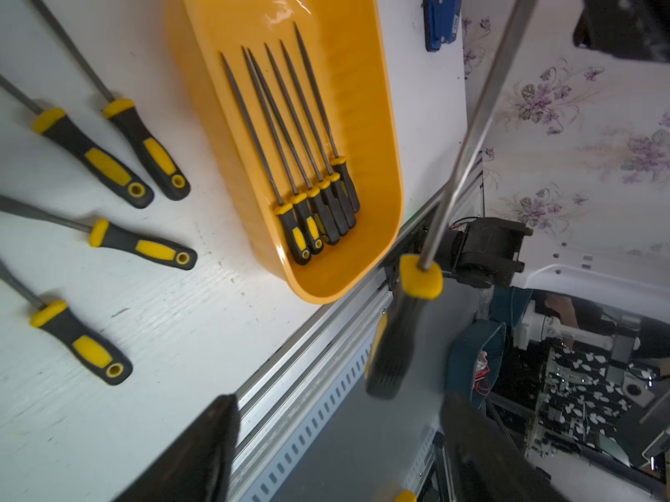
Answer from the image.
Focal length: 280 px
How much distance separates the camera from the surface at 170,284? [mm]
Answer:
Roughly 211 mm.
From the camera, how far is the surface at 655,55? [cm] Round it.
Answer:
Looks like 6 cm.
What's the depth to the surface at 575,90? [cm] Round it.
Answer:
The surface at 575,90 sits about 48 cm away.
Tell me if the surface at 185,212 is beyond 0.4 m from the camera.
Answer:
No
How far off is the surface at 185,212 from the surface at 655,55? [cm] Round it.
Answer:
Close to 24 cm.
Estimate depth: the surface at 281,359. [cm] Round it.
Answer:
It's roughly 30 cm from the lens.
